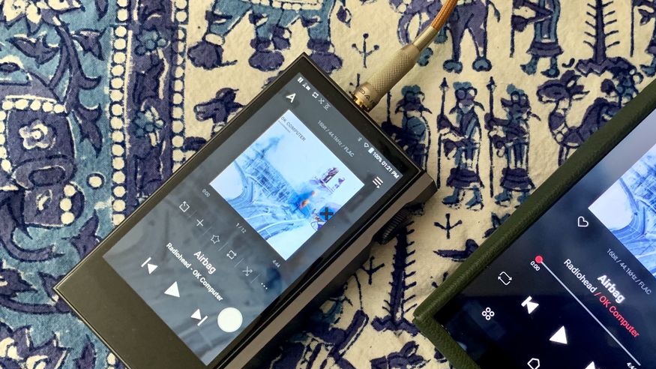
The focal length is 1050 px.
The longest measurement of the cable connector plug @ 392,71 is around 4 cm.
